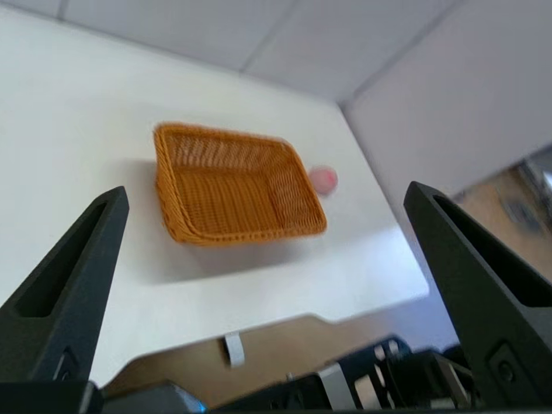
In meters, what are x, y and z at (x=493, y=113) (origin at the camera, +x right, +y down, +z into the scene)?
(0.483, -0.209, 0.883)

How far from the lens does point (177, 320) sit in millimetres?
493

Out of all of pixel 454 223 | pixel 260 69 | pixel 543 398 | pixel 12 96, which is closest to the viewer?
pixel 543 398

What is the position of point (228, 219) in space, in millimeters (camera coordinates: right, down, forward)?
(-82, 22, 635)

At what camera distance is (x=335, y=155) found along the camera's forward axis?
1015 millimetres

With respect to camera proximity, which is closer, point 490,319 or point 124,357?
point 490,319

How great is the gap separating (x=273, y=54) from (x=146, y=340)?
67.9cm

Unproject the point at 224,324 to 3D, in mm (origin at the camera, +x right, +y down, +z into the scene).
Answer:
(-76, 170, 539)

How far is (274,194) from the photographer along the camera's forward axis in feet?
2.38

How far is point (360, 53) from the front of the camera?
0.97 meters

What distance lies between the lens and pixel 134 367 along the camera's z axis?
1.411 feet

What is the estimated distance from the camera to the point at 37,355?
0.06 metres

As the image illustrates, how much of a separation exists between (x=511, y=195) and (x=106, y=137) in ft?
9.32

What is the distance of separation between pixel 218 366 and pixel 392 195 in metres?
0.71

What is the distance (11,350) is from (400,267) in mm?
969

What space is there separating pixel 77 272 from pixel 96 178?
48.6cm

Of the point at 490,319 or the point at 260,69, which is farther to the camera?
the point at 260,69

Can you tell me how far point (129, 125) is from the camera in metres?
0.60

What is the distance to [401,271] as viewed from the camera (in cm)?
94.7

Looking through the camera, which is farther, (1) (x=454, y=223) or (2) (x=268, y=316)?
(2) (x=268, y=316)

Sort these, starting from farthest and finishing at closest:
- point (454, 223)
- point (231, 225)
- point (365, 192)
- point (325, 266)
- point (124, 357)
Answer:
point (365, 192) → point (325, 266) → point (231, 225) → point (124, 357) → point (454, 223)

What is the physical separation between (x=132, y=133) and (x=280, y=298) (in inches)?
14.38

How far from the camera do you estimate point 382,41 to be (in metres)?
0.96
